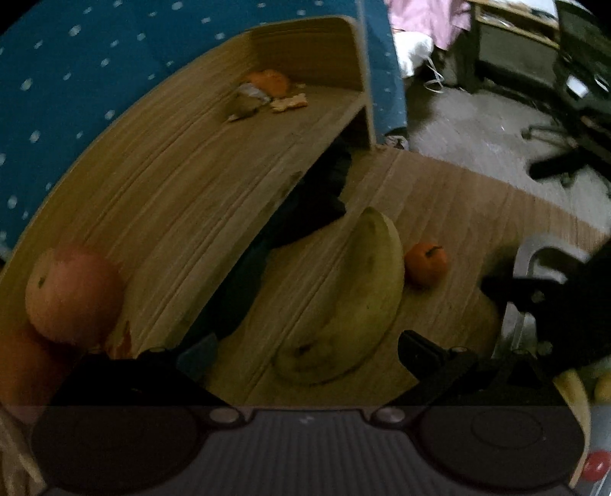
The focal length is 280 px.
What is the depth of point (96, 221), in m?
0.16
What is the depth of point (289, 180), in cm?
17.6
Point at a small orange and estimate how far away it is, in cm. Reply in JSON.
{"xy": [426, 263], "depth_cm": 17.1}
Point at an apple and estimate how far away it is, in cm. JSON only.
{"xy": [73, 292], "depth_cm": 11.2}
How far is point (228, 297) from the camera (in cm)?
18.5
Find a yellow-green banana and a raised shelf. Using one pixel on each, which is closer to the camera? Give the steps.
Yellow-green banana: at (351, 305), depth ≈ 16.0 cm
Raised shelf: at (214, 168), depth ≈ 19.3 cm
Comparison: 16.0 < 19.3
Answer: yellow-green banana
